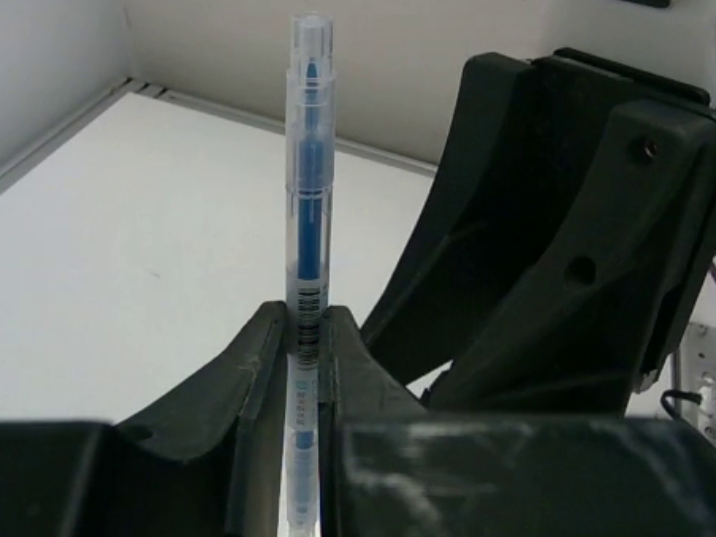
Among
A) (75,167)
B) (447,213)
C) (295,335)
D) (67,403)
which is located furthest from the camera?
(75,167)

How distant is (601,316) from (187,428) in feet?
0.425

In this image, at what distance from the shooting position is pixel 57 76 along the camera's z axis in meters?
0.766

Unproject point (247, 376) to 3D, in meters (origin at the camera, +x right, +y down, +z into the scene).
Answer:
(-0.017, 0.017, 0.097)

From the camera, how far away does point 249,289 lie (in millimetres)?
594

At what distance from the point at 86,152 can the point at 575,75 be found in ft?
2.215

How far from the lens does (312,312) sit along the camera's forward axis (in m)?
0.140

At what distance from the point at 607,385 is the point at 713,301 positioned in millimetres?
536

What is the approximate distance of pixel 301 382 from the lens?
152 mm

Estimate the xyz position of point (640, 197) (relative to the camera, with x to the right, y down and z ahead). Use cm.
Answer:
(6.6, -1.7, 14.8)

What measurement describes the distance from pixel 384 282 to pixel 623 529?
23.08 inches

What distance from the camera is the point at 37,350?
51.8 cm

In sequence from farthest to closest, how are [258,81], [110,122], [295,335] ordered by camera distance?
[258,81], [110,122], [295,335]

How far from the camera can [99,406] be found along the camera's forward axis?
488 mm

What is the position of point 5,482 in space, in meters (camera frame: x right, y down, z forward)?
(-0.019, 0.011, 0.032)

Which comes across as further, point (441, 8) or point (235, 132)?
point (235, 132)

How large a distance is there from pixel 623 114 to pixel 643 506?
134 mm

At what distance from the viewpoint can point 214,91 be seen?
0.881m

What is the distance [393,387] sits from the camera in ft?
0.307

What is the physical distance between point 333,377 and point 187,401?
0.023 meters

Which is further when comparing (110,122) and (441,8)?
(110,122)

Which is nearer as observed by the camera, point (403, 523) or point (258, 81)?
point (403, 523)

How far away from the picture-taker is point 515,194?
19.1 cm
